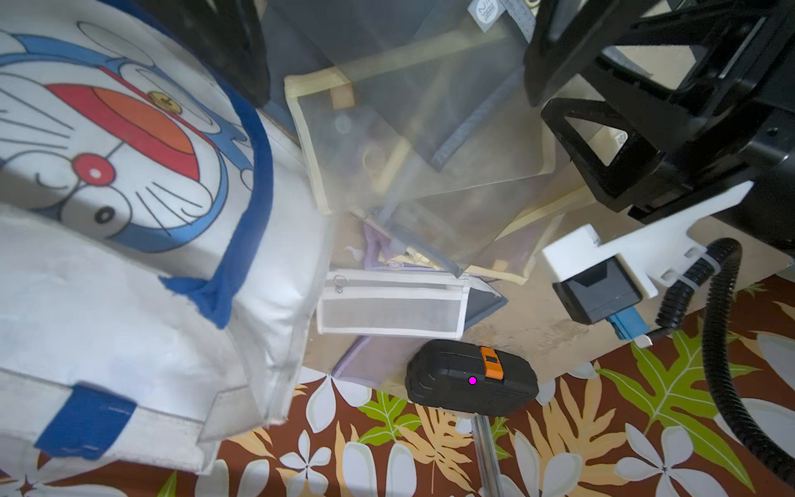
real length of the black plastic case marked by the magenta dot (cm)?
about 25.5 cm
